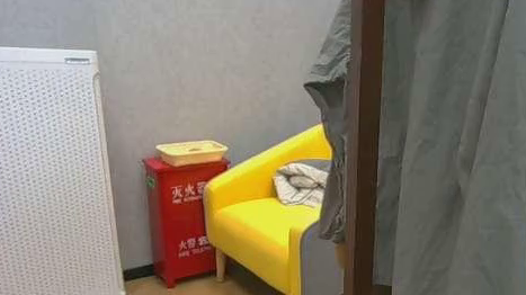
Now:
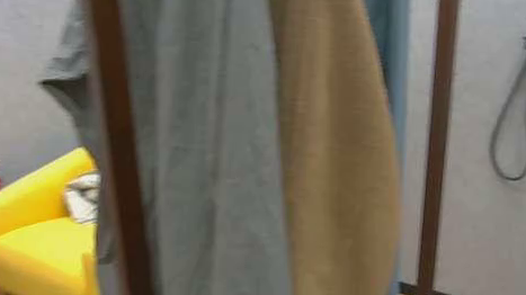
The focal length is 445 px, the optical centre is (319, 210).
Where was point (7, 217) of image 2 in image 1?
[232, 193]
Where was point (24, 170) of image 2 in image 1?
[244, 155]
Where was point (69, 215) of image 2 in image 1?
[276, 196]
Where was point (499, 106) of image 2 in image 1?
out of view
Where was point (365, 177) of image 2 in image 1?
out of view
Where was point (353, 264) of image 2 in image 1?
out of view
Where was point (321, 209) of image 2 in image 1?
out of view
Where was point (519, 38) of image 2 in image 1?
out of view
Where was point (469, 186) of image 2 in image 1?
out of view
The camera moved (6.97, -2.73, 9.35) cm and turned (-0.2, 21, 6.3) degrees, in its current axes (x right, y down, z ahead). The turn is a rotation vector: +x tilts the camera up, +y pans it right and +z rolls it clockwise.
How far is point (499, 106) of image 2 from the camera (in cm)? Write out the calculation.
Same point in image 1: out of view, so can't triangulate
Estimated depth ≈ 166.0 cm
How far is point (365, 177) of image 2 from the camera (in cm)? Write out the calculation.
Same point in image 1: out of view, so can't triangulate
Estimated depth ≈ 46.7 cm
